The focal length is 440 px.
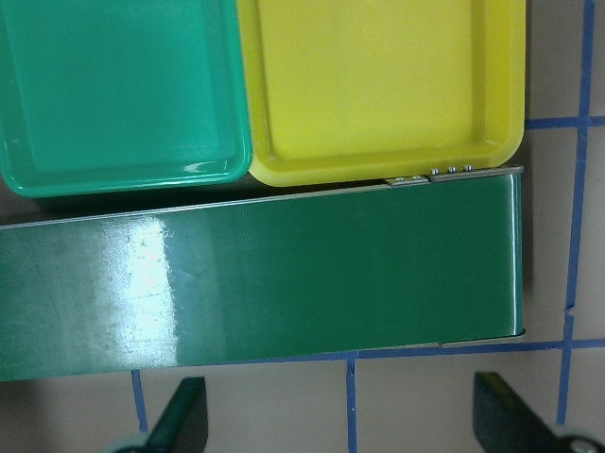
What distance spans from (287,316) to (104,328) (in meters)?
0.174

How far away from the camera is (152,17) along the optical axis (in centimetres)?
41.4

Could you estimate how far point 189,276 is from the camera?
15.79 inches

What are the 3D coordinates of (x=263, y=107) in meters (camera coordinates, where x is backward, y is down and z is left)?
(-0.426, -0.114, 0.044)

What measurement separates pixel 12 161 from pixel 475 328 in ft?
1.564

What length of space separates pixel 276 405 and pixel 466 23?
1.471 ft

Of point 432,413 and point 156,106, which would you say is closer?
point 156,106

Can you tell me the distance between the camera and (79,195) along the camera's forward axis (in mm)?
454

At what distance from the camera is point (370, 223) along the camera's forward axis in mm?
388

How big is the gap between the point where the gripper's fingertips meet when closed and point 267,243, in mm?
242

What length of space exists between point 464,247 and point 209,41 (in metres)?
0.306

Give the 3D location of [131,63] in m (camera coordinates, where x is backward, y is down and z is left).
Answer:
(-0.423, -0.155, 0.171)

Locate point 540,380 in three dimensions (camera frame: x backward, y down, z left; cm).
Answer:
(-48.9, 17.7, -26.1)

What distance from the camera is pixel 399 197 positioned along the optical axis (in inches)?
15.09

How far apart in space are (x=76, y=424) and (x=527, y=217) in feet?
1.823

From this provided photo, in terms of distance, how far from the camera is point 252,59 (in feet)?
1.351

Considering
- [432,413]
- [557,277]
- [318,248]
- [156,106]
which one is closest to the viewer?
[318,248]

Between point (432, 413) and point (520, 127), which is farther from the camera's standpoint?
point (432, 413)

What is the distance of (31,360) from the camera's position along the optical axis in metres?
0.417

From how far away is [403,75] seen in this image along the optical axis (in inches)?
16.67

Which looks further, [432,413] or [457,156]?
[432,413]

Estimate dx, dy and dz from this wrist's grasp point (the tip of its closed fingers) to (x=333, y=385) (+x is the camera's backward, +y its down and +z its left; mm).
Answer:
(-333, 123, -18)

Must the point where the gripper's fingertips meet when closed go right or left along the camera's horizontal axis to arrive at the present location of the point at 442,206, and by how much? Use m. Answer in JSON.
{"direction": "right", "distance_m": 0.108}

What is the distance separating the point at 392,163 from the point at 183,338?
0.258 meters

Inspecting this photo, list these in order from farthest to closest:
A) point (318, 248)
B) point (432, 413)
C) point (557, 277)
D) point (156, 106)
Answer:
point (432, 413) → point (557, 277) → point (156, 106) → point (318, 248)

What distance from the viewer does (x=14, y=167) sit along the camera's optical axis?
17.00 inches

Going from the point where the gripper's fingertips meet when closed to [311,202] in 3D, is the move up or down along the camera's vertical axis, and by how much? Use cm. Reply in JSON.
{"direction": "up", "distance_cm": 7.9}
